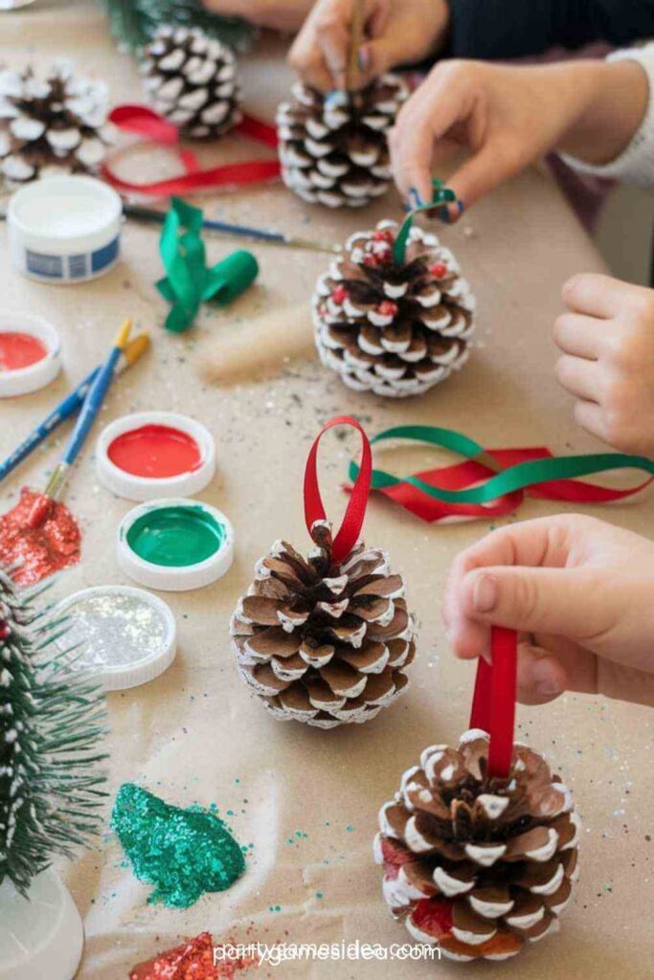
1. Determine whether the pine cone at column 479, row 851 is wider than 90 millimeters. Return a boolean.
False
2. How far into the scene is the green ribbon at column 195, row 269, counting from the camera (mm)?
785
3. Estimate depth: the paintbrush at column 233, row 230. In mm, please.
826
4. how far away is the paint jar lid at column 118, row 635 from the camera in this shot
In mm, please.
641
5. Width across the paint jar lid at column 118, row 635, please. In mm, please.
46
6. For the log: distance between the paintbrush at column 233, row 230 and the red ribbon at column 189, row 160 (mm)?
60
